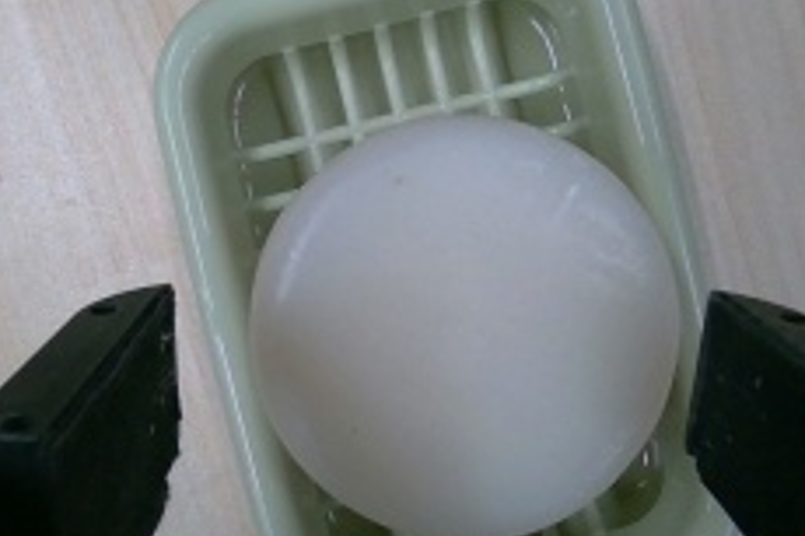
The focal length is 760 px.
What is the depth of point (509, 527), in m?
0.114
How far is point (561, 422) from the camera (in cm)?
11.1
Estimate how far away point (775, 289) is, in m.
0.162
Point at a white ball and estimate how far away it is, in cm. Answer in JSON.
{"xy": [467, 327], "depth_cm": 11.1}
